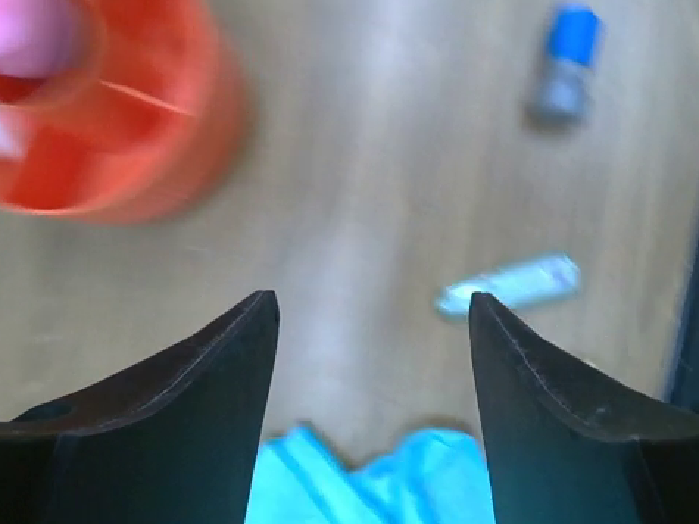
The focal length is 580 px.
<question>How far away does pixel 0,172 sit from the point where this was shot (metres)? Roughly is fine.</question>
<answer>about 0.30 m</answer>
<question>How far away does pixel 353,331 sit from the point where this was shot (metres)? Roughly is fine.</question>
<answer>about 0.36 m</answer>
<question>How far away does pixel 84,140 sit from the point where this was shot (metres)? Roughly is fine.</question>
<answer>about 0.33 m</answer>
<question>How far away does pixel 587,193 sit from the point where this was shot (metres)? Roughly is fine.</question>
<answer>about 0.34 m</answer>
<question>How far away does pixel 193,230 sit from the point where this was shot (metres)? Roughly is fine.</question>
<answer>about 0.37 m</answer>
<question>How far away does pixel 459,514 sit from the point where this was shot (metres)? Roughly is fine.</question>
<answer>about 0.36 m</answer>
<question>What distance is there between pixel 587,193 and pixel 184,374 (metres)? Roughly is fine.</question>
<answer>about 0.31 m</answer>
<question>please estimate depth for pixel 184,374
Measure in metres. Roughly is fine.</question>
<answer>about 0.09 m</answer>
